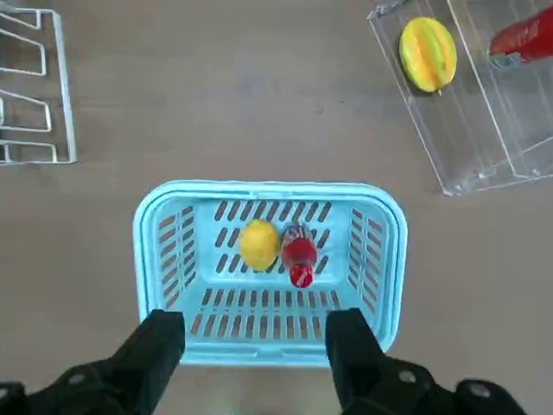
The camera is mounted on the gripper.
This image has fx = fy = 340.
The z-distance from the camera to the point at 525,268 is 585 mm.
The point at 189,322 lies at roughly 476 mm from the camera.
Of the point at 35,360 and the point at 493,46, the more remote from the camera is the point at 35,360.
